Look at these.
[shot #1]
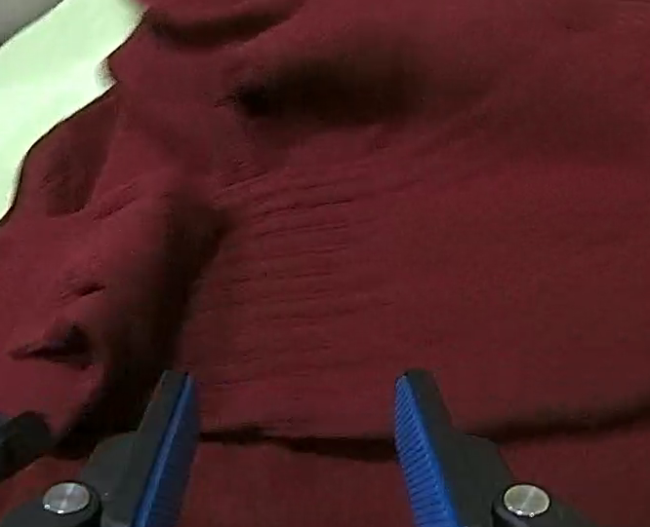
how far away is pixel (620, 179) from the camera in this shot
roughly 19.0 centimetres
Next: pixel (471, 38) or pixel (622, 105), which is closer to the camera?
pixel (622, 105)
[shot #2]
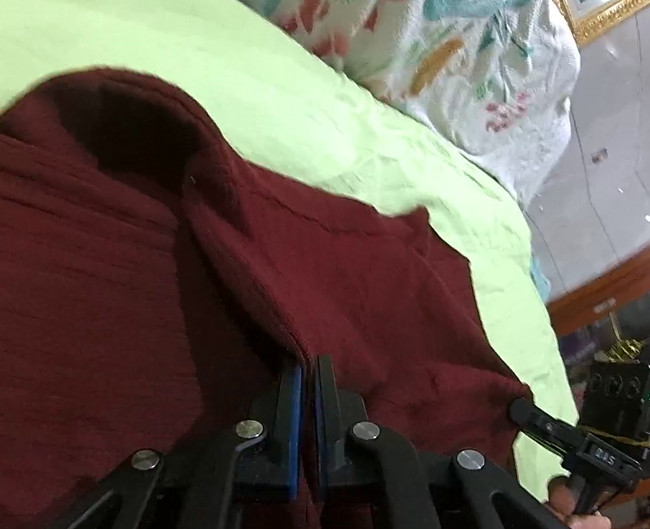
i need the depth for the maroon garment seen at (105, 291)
roughly 11.7 centimetres
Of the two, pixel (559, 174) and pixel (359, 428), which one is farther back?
pixel (559, 174)
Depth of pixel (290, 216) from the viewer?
roughly 21.6 centimetres
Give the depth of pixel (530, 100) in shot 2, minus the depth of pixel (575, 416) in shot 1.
39.8 centimetres
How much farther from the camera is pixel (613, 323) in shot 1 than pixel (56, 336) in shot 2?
7.4 centimetres
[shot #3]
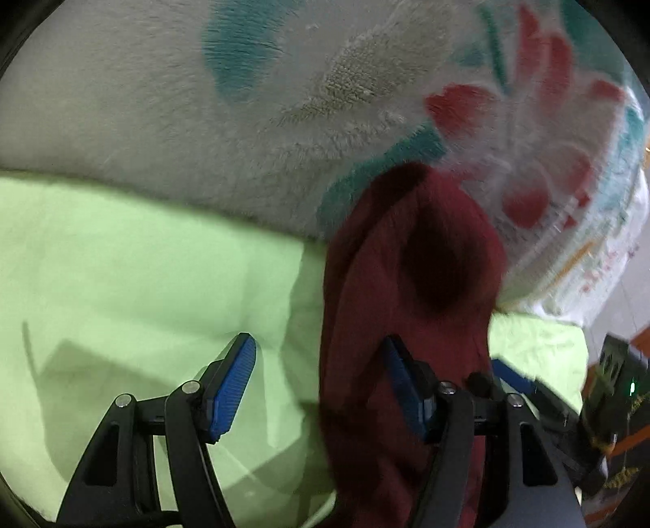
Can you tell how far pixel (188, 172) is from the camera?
roughly 8.7 centimetres
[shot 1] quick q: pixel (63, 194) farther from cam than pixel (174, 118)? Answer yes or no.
yes
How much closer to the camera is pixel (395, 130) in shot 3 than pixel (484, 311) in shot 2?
35.1 centimetres
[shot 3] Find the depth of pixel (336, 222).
roughly 11.8 centimetres
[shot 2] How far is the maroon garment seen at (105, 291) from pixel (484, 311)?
roughly 44.2 centimetres
